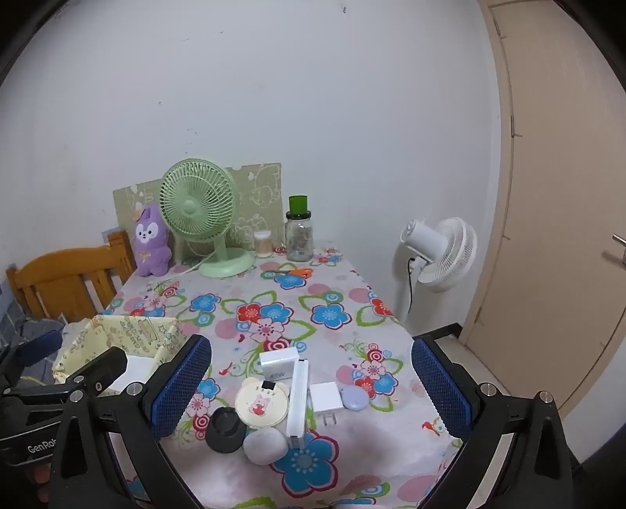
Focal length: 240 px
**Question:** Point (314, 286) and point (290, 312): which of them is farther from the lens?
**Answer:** point (314, 286)

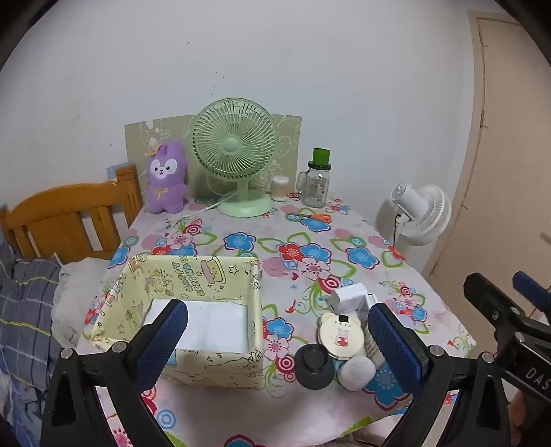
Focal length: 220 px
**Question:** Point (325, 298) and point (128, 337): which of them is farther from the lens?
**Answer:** point (325, 298)

